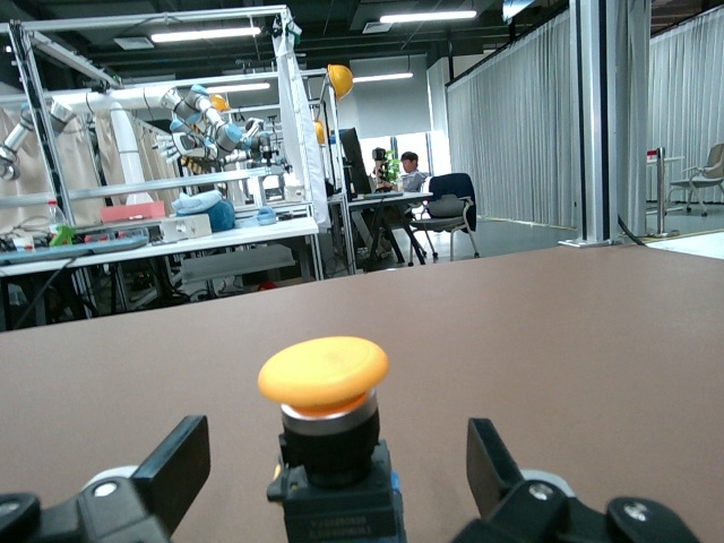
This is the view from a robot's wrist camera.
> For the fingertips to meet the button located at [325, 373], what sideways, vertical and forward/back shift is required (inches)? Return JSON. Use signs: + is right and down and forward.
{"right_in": 0.0, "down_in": -1.6, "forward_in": -1.8}
